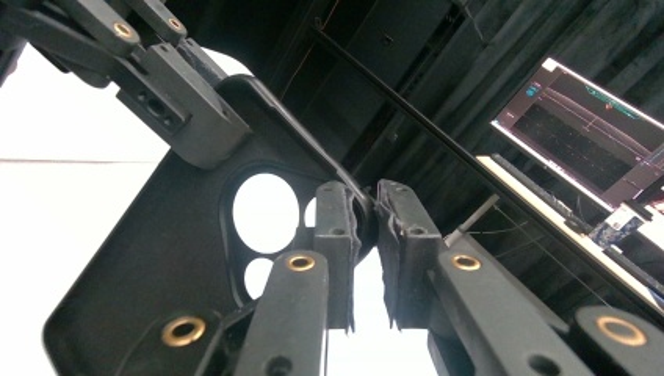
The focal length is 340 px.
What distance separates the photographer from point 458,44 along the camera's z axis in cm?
152.6

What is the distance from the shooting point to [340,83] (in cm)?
156.4

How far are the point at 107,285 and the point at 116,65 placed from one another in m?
0.066

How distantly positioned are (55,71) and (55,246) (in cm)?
23.0

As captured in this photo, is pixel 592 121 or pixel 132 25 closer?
pixel 132 25

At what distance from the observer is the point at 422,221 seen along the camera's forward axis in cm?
7.9

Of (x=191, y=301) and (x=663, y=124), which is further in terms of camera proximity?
(x=663, y=124)

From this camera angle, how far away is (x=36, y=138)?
274mm

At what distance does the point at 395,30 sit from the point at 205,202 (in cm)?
156.8

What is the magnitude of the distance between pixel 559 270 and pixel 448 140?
1082 mm

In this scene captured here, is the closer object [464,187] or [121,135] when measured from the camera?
[121,135]

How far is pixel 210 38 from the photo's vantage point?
4.263ft

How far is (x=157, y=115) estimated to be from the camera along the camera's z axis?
109mm

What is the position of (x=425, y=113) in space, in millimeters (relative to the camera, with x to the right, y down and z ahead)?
(572, -453, 2076)

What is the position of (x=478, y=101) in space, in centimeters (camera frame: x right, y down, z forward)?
(83.1, -49.0, 191.8)

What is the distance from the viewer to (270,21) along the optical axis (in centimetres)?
138.8

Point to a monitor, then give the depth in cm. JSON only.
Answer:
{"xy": [578, 118], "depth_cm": 137.4}

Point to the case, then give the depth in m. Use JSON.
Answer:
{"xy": [157, 259], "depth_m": 0.098}

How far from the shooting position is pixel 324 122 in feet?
5.427
